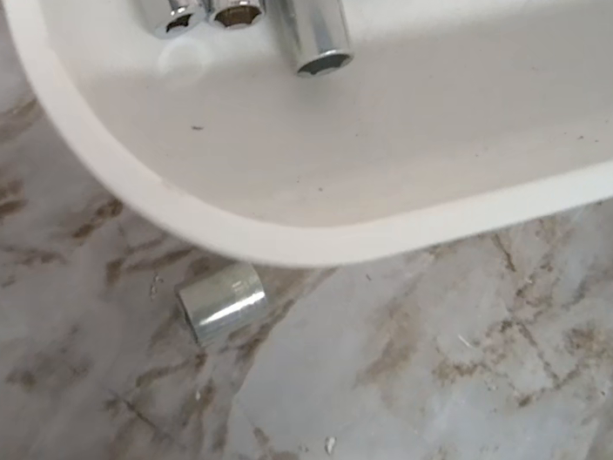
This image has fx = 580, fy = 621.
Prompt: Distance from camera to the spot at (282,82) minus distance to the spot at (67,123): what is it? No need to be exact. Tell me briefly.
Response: By about 77mm.

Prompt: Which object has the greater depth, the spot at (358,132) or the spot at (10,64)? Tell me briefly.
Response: The spot at (358,132), by depth.

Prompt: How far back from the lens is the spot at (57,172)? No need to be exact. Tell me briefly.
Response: Approximately 143mm.

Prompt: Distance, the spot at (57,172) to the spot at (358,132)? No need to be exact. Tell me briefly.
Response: 82mm or so.

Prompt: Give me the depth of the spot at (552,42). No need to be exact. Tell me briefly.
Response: About 188mm.

